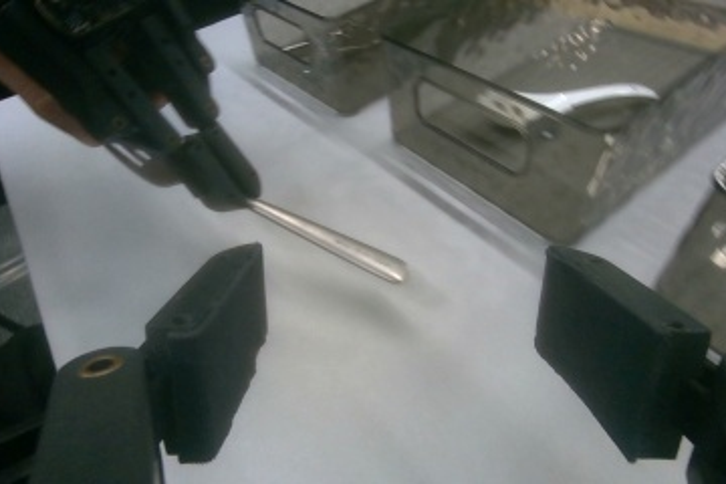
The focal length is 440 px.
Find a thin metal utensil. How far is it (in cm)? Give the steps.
Position in the image: (349, 249)
Edges: (253, 200), (406, 277)
Size in the image = √((406 - 253)² + (277 - 200)²) = 171 px
Real size ≈ 8.9 cm
Distance = focal length × real size / size in the image = 440 × 8.9 / 171 = 22.9 cm
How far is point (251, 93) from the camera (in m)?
0.39
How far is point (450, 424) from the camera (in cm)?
18.4
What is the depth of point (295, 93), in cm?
37.7
